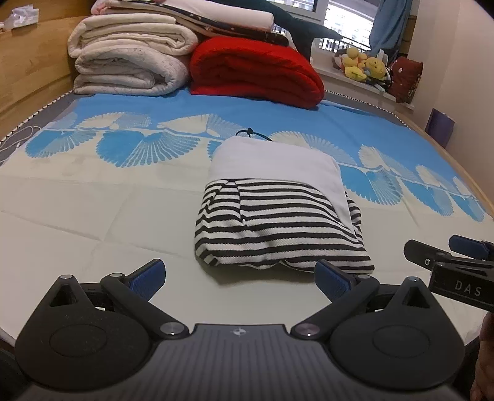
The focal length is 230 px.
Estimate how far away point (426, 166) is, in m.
0.741
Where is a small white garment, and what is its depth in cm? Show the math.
Pixel: (240, 156)
Opposite edges: (216, 150), (345, 194)
Size in the image = sqrt((345 - 216)^2 + (194 - 150)^2) = 136 px
Real size ≈ 24.1 cm
Depth = focal length * real size / size in the image = 230 * 24.1 / 136 = 40.8 cm
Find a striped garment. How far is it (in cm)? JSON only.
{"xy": [254, 223], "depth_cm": 28.5}
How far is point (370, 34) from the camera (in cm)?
140.1
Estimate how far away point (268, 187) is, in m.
0.331
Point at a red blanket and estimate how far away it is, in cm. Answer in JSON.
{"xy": [242, 67], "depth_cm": 76.4}
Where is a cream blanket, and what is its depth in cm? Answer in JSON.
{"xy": [131, 68], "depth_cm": 73.0}
